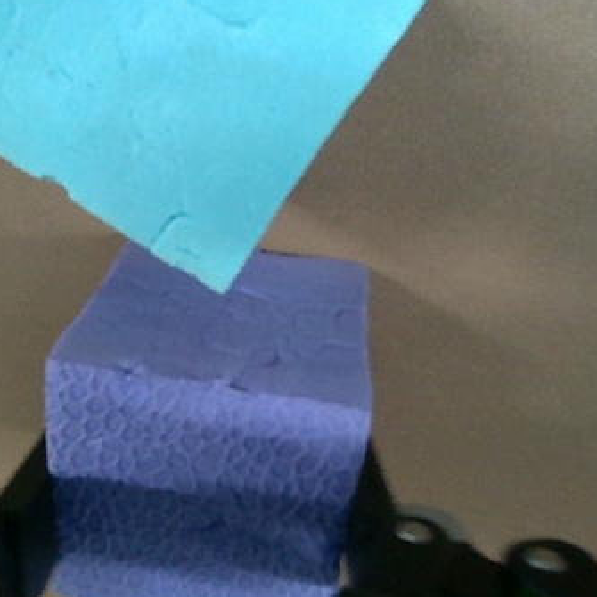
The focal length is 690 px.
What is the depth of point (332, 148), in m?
0.162
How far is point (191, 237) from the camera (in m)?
0.109
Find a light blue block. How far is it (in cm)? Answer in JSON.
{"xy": [159, 20], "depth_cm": 9.8}
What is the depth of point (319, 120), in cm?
10.0
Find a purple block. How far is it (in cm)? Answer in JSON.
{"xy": [211, 414], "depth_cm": 11.8}
